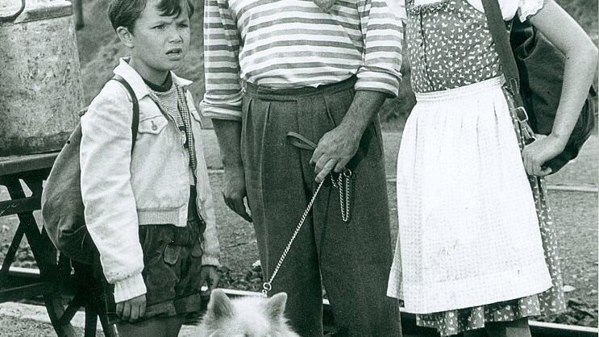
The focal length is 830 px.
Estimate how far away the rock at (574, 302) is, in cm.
547.3
